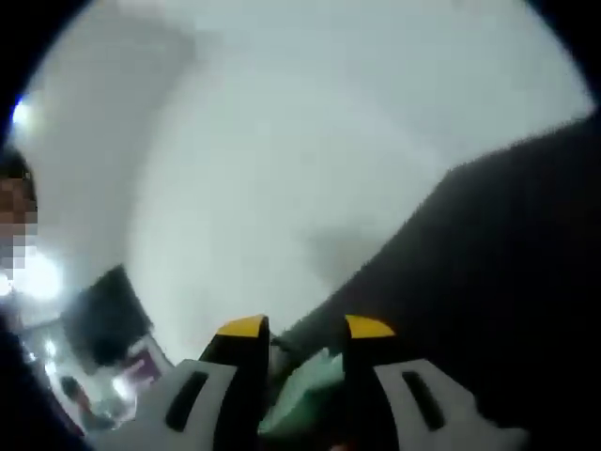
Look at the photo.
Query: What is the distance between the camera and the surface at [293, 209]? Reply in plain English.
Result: The surface at [293, 209] has a depth from the camera of 73.7 centimeters.
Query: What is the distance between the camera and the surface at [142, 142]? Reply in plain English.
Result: The surface at [142, 142] has a depth from the camera of 101.2 centimeters.
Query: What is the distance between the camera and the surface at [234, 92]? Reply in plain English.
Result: The surface at [234, 92] has a depth from the camera of 72.5 centimeters.
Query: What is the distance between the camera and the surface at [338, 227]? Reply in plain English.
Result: The surface at [338, 227] has a depth from the camera of 69.0 centimeters.
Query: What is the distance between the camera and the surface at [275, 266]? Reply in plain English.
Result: The surface at [275, 266] has a depth from the camera of 81.4 centimeters.
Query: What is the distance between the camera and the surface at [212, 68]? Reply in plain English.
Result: The surface at [212, 68] has a depth from the camera of 73.6 centimeters.
